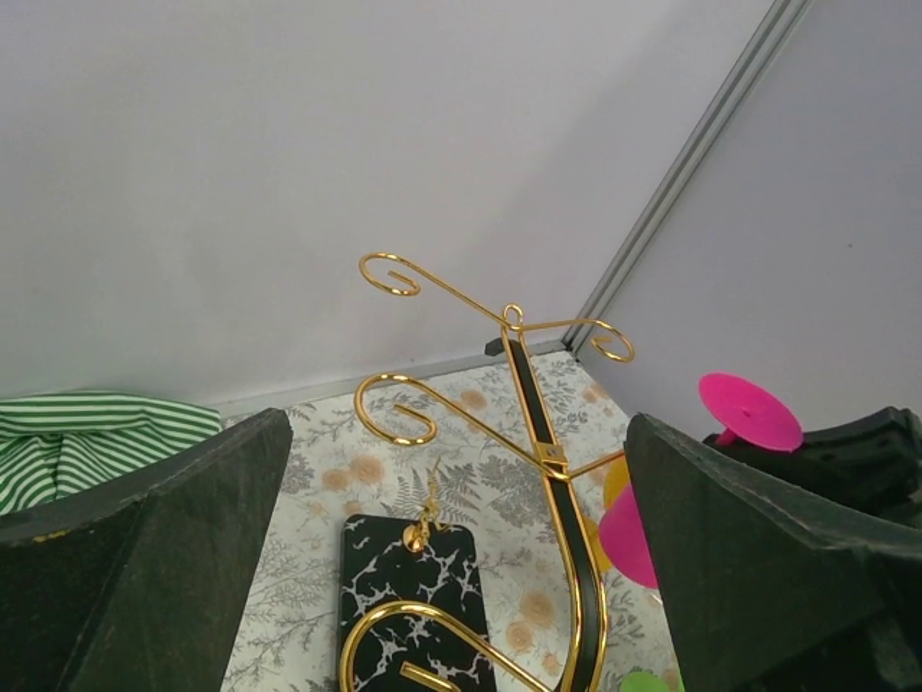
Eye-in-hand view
**Are my finger tips less than 0.2 m off from the curled gold hook located at column 440, row 613? Write 1 for yes and 0 for no.**
0

